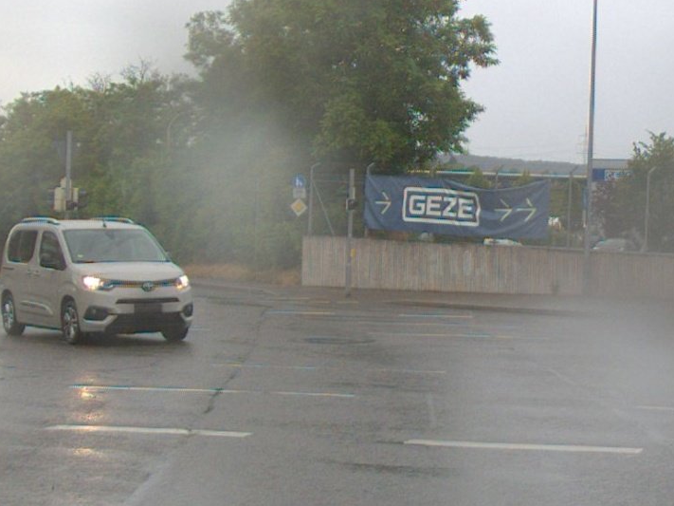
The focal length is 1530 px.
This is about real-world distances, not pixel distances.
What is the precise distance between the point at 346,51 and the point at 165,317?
31230 mm

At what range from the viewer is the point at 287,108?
55100mm

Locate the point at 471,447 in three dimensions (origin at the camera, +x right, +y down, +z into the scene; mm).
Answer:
(1011, 1392, 11478)

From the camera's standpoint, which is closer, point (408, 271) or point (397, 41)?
point (408, 271)

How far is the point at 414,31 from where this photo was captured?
49613 millimetres

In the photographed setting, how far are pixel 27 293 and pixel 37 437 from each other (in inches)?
503

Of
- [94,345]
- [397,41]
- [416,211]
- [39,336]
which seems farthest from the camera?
[397,41]

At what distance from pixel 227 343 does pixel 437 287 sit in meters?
20.9

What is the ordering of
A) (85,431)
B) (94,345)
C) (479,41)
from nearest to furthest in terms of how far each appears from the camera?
(85,431) < (94,345) < (479,41)

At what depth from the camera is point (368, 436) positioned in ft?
39.7

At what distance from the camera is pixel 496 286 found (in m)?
41.6

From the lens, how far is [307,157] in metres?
52.5

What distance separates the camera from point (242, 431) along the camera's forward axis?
1232 centimetres

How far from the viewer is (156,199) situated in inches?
3162

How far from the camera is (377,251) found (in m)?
44.9

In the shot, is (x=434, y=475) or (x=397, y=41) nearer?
(x=434, y=475)

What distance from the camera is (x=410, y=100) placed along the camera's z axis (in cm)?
4974

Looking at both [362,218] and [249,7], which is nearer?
[362,218]

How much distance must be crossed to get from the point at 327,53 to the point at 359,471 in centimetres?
4053

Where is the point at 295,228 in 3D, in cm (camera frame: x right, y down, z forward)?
(-134, -75, 5011)

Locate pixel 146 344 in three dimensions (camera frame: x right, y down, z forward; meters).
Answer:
(-2.78, 1.27, 22.78)

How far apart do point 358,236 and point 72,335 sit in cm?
2280

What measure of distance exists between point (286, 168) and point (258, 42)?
14.3 ft
